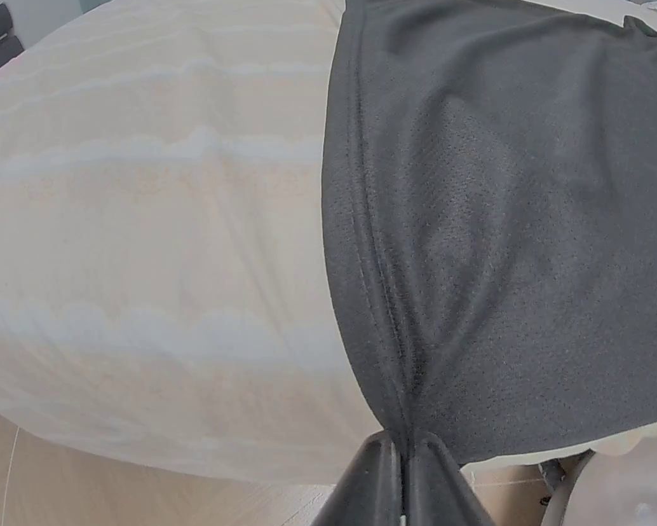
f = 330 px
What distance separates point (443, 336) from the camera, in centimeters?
9.6 cm
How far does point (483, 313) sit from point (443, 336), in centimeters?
1.6 cm
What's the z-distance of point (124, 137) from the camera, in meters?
0.142 m
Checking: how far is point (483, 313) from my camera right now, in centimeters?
9.8 cm
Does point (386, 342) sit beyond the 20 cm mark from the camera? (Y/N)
N
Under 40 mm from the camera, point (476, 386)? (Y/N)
N
